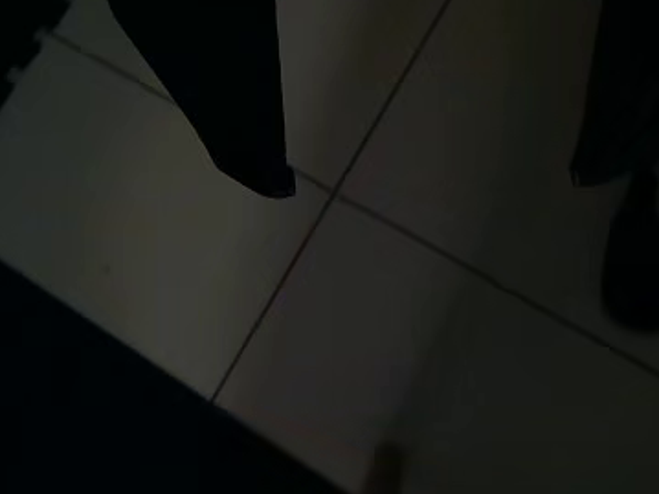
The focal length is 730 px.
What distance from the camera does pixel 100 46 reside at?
2.685 feet

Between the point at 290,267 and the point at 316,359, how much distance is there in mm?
91

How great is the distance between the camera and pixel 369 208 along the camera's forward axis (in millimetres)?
696

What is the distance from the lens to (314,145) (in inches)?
28.38

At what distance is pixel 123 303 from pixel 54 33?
0.322 m

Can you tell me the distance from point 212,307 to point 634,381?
395 mm

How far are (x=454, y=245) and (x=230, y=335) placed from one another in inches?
9.07

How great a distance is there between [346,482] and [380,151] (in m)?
0.308

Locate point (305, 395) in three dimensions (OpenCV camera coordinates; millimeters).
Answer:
(-22, 138, 680)

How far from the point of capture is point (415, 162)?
2.267ft

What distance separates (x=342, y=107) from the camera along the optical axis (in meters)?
0.719

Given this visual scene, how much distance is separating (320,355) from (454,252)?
157 mm

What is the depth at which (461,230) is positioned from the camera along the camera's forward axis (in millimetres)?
669

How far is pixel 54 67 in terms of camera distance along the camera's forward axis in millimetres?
828

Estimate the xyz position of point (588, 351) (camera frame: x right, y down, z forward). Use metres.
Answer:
(0.225, 0.091, 0.621)

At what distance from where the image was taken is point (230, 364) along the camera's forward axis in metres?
0.704

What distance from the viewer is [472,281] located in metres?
0.658

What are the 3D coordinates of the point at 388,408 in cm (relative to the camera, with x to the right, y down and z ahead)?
(5.3, 14.6, 65.7)
